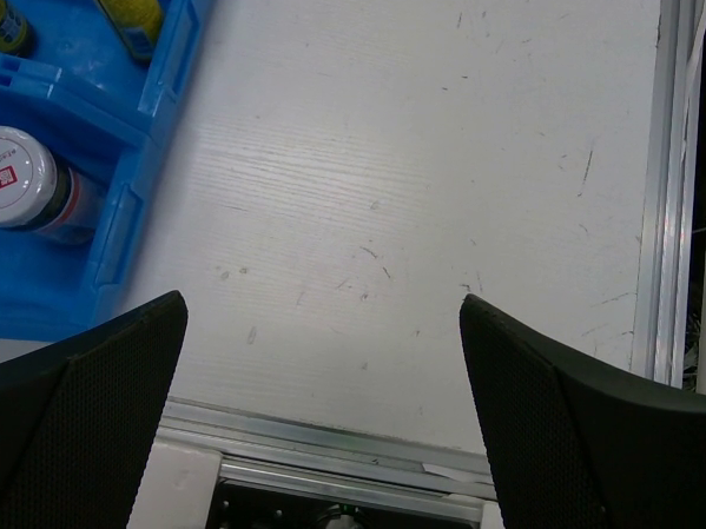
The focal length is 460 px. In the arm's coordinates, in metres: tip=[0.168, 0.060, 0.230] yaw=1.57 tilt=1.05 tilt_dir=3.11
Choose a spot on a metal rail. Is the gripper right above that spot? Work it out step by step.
Metal rail: at (353, 441)
Spot straight below the gripper: (319, 319)
Error right in the picture ≈ 0.027 m
Error up in the picture ≈ -0.094 m
Picture right, in the arm's axes = (cos(yaw), sin(yaw)) = (cos(1.57), sin(1.57)) = (0.001, 1.000)
Picture up, in the arm's axes = (-sin(yaw), cos(yaw)) = (-1.000, 0.001)
Move = error right × picture right + error up × picture up = 0.027 × (0.001, 1.000) + (-0.094) × (-1.000, 0.001) = (0.094, 0.027) m
Target = tip + move = (0.168, 0.060) + (0.094, 0.027) = (0.262, 0.087) m
Distance to move = √(0.094² + 0.027²) = 0.098 m
Lined up (within 0.02 m)? 0.098 ≥ 0.02, so no
